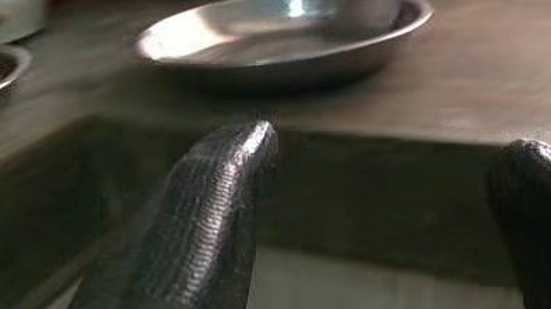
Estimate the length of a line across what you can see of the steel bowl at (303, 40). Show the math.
Real span ≈ 16.1 cm
Opposite edges: (136, 46), (408, 37)
Span in pixels = √((408 − 136)² + (46 − 37)²) = 272 px
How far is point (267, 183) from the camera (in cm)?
9.3
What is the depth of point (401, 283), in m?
0.306
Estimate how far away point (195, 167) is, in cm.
7.6
